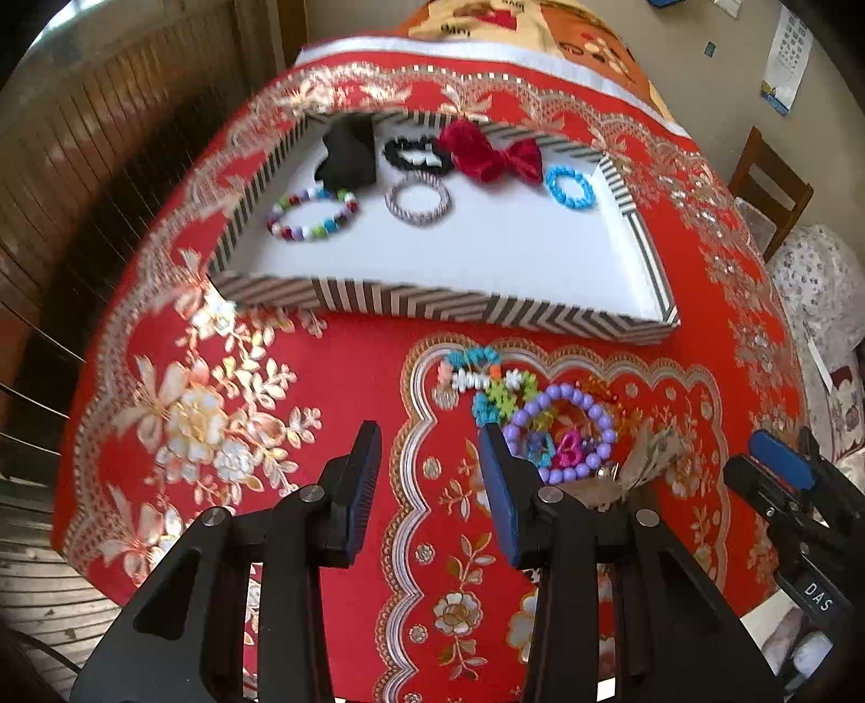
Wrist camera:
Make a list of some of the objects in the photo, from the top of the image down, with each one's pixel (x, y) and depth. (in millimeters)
1. black scrunchie: [392, 148]; 279 mm
2. red velvet bow: [471, 152]; 266 mm
3. black scrunchie: [350, 164]; 237 mm
4. blue bead bracelet: [553, 172]; 290 mm
5. colorful star bead bracelet: [278, 225]; 228 mm
6. striped white tray: [505, 253]; 245 mm
7. multicolored bead bracelet: [574, 458]; 183 mm

